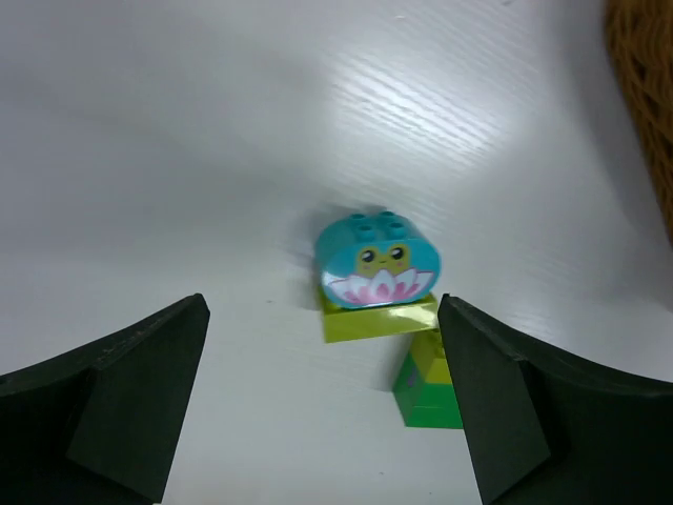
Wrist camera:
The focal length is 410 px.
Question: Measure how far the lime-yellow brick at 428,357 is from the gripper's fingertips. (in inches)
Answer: about 5.1 inches

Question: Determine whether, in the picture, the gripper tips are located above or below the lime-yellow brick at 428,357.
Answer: above

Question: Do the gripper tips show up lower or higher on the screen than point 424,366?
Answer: higher

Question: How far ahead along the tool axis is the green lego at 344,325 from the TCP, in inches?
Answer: about 1.2 inches

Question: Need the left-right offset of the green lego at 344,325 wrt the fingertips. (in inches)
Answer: 0.4 inches right

